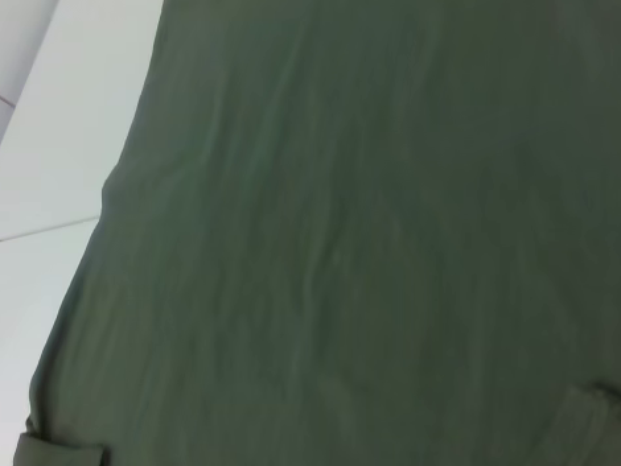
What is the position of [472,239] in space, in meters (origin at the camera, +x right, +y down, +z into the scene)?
(0.078, 0.003, 0.387)

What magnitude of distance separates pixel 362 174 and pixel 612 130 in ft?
0.466

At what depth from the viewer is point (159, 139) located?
0.632m

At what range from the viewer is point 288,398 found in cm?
41.8

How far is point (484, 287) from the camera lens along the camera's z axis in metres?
0.370

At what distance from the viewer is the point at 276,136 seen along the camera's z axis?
530 mm

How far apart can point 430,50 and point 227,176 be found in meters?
0.162

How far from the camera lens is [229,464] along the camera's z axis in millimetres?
425

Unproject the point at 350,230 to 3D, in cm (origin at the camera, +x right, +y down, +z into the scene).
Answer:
(2.2, -0.1, 44.5)

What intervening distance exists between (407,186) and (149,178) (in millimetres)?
254

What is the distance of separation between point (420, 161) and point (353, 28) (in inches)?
5.44

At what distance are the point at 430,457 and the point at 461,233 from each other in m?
0.110

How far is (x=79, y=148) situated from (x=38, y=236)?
0.286ft

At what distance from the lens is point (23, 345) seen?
633mm

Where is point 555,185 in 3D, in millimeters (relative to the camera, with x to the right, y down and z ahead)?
(112, -22, 370)

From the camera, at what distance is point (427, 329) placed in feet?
1.248

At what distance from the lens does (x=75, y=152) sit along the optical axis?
28.47 inches

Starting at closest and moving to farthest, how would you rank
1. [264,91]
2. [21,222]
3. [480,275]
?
[480,275] < [264,91] < [21,222]

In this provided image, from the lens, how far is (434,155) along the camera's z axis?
42.9 cm

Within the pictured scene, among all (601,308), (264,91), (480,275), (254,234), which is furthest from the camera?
(264,91)

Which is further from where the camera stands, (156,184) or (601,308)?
(156,184)

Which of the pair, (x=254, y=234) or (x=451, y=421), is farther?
(x=254, y=234)

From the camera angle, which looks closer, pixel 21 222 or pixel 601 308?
pixel 601 308
